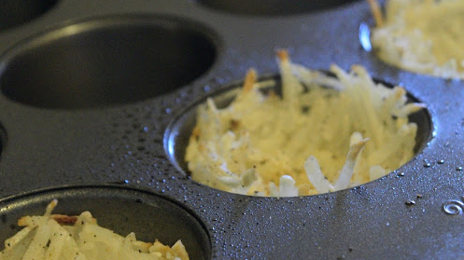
I want to know how far point (175,57) is from the empty muffin cup seen at (105,62). 2.4 centimetres
How far off is the raw shredded potato seen at (303,133) from whoever took this picture? 30.8 centimetres
How far is point (356,59) located from the raw shredded potato seen at (303,133)? 2.7 centimetres
Taking 70 centimetres as the threshold, is the empty muffin cup seen at (105,62) beyond it from the camera? True or false? false
What's the distance from my viewpoint to point (54,258)? 26.3 centimetres
Given 40 centimetres, is point (356,59) nearer the camera than that? True or false? true
Can you estimate how far point (54,258) is from point (86,252)? 0.8 centimetres
Point (86,252) or point (175,57): which one is farther away from the camera? point (175,57)
